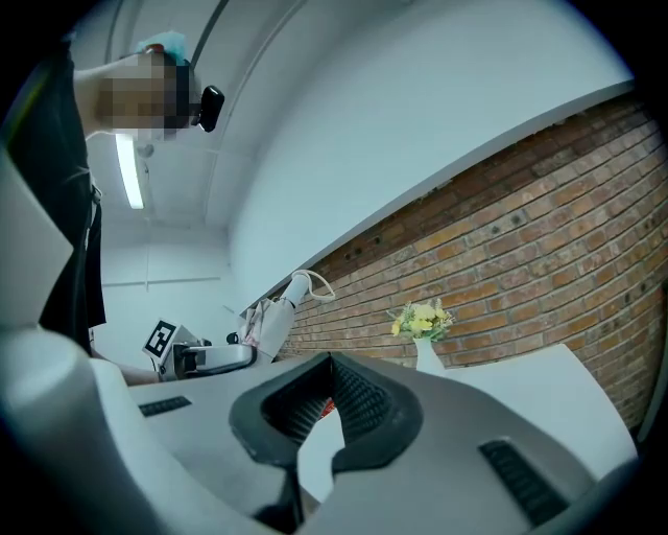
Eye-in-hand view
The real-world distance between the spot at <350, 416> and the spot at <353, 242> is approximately seventy-six centimetres.
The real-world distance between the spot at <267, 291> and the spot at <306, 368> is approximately one hundred thirty-one centimetres.
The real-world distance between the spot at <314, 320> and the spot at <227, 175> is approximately two hundred ten centimetres.
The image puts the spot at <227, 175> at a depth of one hundred sixty-three centimetres.
